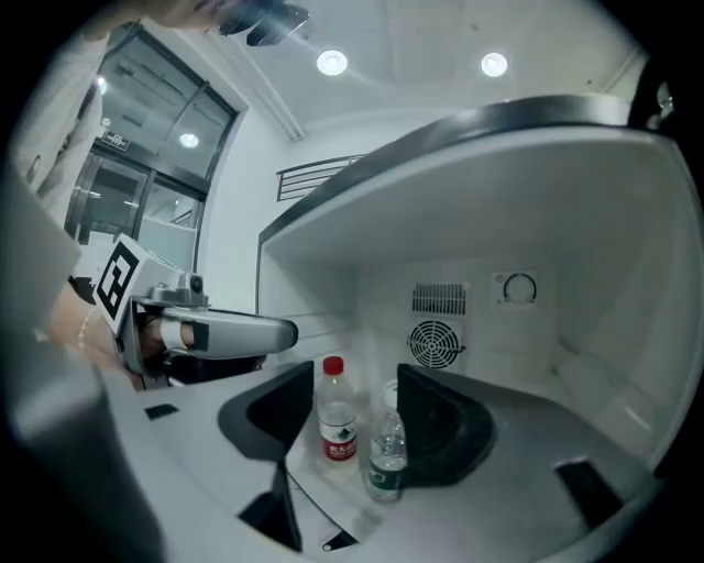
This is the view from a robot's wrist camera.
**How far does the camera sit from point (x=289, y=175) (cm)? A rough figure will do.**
Maybe 312 centimeters.

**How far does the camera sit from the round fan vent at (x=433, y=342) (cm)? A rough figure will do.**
Maybe 24 centimeters.

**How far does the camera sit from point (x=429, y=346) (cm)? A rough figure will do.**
Maybe 25 centimeters.

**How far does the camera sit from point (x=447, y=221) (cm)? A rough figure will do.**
Maybe 11 centimeters.

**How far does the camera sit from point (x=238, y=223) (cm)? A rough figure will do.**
Maybe 235 centimeters.

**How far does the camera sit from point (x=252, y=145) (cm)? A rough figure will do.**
Maybe 230 centimeters.

